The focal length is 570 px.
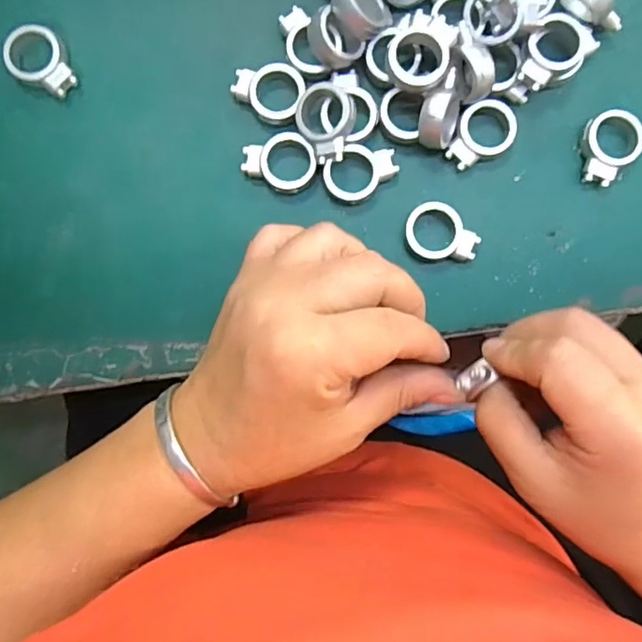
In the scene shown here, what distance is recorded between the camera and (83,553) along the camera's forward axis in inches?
8.96

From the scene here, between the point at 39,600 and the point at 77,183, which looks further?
the point at 77,183

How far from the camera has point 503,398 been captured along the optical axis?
0.24 m

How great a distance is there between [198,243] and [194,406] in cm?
7.8

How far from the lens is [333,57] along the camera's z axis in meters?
0.25

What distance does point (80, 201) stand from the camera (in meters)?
0.27

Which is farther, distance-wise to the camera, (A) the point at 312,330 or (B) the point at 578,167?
(B) the point at 578,167

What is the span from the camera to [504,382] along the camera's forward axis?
0.24 m

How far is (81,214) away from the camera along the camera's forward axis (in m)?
0.27

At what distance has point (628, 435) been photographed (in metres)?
0.19

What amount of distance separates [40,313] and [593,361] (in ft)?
0.78

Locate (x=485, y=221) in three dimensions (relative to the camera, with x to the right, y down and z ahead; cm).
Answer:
(7.7, -4.7, 26.1)

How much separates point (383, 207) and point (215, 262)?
83 mm

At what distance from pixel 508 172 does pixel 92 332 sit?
20.9 cm

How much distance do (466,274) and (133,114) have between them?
0.571ft

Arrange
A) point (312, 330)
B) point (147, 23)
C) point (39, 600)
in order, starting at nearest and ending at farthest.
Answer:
point (312, 330) < point (39, 600) < point (147, 23)

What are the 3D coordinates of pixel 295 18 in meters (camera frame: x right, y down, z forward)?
(-0.012, -0.141, 0.253)

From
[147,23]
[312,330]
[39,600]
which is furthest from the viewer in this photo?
[147,23]

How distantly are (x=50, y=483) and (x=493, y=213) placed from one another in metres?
0.23

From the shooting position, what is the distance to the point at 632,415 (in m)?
0.20

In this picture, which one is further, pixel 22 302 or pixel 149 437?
pixel 22 302

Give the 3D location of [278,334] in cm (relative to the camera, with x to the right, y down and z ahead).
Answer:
(-1.4, 0.4, 19.9)

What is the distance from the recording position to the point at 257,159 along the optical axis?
0.832 ft
